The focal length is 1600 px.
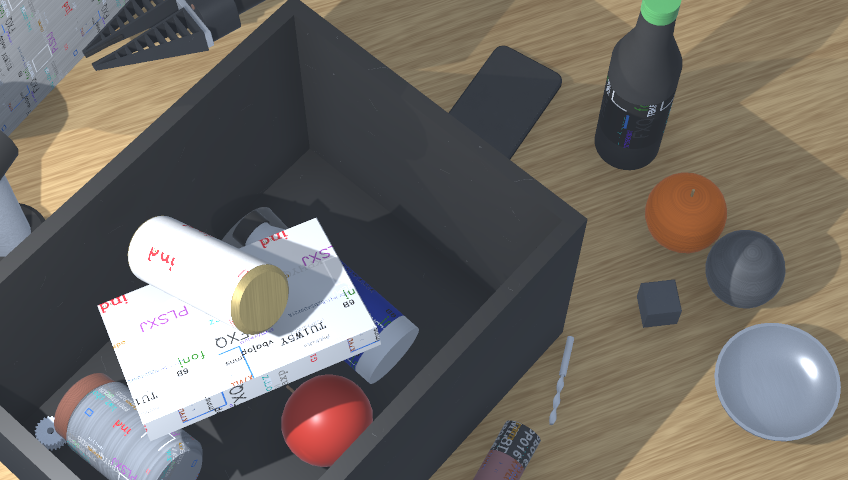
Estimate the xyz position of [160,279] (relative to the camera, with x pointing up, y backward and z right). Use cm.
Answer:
(-2.9, -118.8, -19.5)

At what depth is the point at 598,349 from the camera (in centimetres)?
138.1

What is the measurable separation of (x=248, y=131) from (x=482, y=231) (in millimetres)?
212

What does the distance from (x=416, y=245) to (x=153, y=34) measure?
29.3 cm

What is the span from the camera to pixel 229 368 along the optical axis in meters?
1.171

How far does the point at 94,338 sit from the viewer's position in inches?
53.19

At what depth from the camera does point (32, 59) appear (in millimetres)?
1430

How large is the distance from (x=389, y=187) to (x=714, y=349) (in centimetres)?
31.3

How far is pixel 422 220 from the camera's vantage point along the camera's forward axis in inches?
54.79

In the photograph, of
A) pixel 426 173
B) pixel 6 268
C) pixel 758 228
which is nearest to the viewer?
pixel 6 268

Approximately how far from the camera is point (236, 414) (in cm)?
135.0

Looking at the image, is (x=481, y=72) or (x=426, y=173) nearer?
(x=426, y=173)

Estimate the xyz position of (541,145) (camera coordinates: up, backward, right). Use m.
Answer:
(0.087, -1.468, 0.108)

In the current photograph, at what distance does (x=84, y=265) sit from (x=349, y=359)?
0.220 meters

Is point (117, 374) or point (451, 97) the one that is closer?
point (117, 374)

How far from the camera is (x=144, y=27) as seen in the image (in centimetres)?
140.0

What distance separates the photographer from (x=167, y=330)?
1.205 meters
